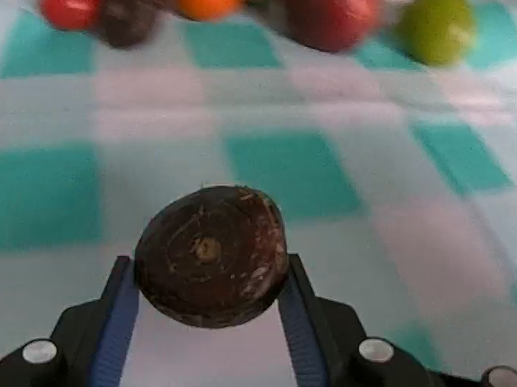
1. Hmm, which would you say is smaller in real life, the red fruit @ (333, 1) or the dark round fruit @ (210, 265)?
The dark round fruit.
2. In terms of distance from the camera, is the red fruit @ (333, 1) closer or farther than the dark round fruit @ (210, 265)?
Farther.
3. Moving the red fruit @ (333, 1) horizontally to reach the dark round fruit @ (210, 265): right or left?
Left.
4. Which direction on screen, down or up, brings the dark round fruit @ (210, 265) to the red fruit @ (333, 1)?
Up.
